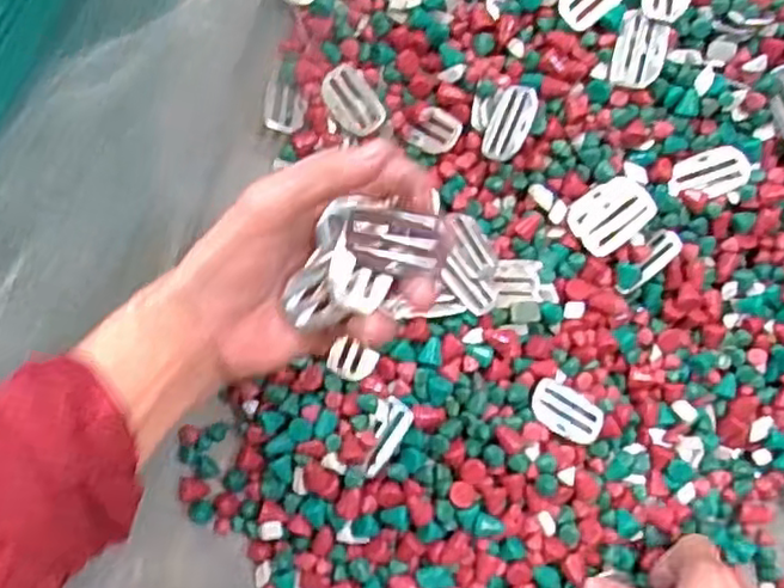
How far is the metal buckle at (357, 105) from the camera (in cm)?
49.8
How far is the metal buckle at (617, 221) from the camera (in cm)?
48.5
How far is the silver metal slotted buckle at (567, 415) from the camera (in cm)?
47.3
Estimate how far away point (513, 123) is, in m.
0.482
